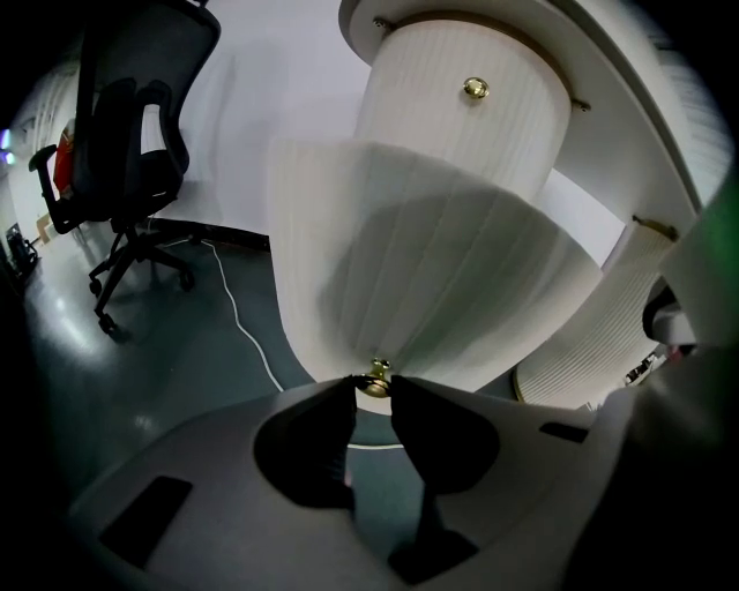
Quick one: depth of the spot at (253,180) (meters)?

0.557 meters.

In this picture, how far from the camera is the spot at (370,428) (meters)?

0.353 meters.

Work out how much farther the spot at (225,316) lies from the camera than the spot at (225,372) does. [meters]

0.113 meters.

camera to the spot at (255,226) distance pls
[meters]

0.683 meters.

what depth is the spot at (258,363) at
[meters]

0.403 meters.

In this picture, how far from the camera is the spot at (238,372) (meters)?

0.368 meters.

